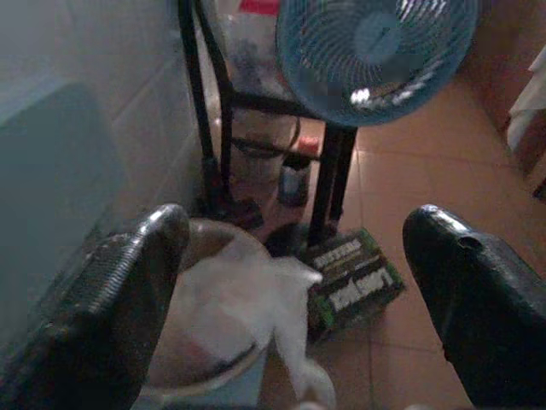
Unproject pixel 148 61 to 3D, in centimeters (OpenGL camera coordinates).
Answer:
(-24.4, 27.6, -65.9)

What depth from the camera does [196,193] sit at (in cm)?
100.6

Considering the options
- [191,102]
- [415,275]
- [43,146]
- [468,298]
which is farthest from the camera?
[191,102]

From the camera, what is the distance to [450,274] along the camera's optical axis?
0.076m

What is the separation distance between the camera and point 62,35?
17.54 inches

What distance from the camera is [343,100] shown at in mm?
481

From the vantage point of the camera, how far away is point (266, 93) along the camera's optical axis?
0.826m

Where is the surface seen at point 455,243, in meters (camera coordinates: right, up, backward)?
(0.040, -0.008, -0.077)

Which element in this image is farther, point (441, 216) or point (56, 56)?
point (56, 56)

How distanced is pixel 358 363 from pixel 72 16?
2.738 ft

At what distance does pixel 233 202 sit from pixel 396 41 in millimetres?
688

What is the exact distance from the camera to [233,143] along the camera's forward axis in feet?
3.206

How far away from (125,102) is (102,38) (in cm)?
11.2

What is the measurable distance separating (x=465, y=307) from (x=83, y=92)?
51.4cm

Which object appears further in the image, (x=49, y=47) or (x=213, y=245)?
(x=213, y=245)

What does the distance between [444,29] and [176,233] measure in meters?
0.466

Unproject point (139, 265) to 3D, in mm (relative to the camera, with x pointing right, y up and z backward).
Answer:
(-28, -12, -70)

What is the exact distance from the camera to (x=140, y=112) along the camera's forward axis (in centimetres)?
65.9

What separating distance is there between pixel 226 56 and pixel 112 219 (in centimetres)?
45.5

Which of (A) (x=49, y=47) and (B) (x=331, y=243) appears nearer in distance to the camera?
(A) (x=49, y=47)

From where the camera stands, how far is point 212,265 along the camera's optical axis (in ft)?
1.775

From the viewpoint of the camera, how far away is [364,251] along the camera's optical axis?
0.809 metres

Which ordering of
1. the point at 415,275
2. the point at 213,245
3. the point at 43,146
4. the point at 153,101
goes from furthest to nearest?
the point at 153,101
the point at 213,245
the point at 43,146
the point at 415,275
